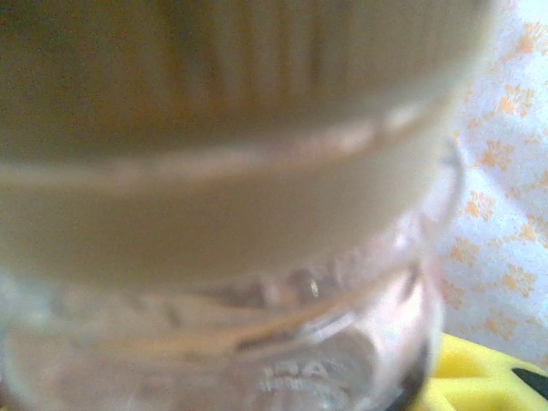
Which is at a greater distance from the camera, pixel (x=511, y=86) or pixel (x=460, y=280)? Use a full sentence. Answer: Comparing pixel (x=511, y=86) with pixel (x=460, y=280), the object at greater depth is pixel (x=460, y=280).
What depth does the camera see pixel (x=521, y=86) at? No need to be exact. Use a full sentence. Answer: Measured from the camera, pixel (x=521, y=86) is 547 mm away.
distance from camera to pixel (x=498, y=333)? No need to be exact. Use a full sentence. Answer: From where the picture was taken, pixel (x=498, y=333) is about 611 mm away.
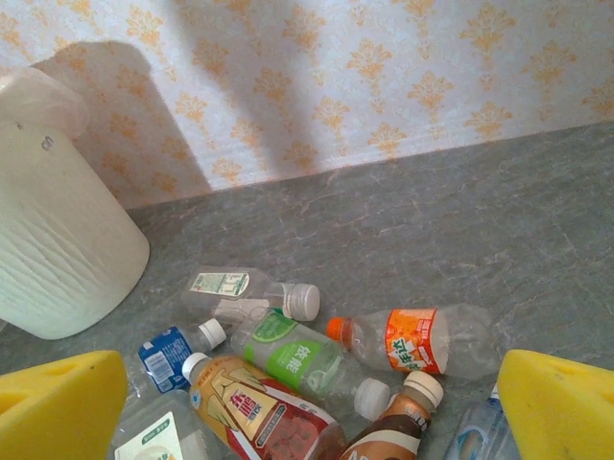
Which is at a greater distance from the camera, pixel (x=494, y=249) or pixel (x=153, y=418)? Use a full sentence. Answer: Comparing pixel (x=494, y=249) with pixel (x=153, y=418), the object at greater depth is pixel (x=494, y=249).
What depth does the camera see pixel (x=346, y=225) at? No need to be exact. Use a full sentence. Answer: Measured from the camera, pixel (x=346, y=225) is 522 mm away.
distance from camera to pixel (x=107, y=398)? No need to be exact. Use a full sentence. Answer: From where the picture was taken, pixel (x=107, y=398) is about 87 mm away.
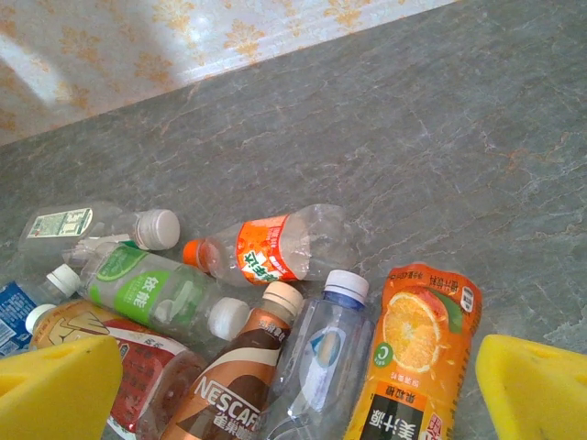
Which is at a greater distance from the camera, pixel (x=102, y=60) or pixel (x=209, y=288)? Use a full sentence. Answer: Comparing pixel (x=102, y=60) with pixel (x=209, y=288), the object at greater depth is pixel (x=102, y=60).
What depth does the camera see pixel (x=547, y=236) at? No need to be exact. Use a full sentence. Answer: Measured from the camera, pixel (x=547, y=236) is 280 mm away.
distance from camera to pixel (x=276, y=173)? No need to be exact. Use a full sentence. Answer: From where the picture was taken, pixel (x=276, y=173) is about 394 mm away.
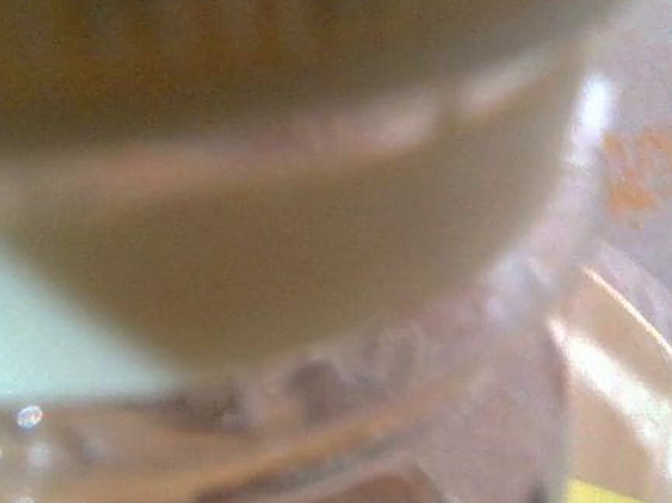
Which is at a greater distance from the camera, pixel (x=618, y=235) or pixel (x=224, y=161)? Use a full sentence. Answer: Comparing pixel (x=618, y=235) with pixel (x=224, y=161), the object at greater depth is pixel (x=618, y=235).
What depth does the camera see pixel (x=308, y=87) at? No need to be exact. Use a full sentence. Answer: Measured from the camera, pixel (x=308, y=87) is 174 mm away.
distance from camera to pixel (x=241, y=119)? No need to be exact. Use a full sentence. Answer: From where the picture was taken, pixel (x=241, y=119) is about 165 mm away.
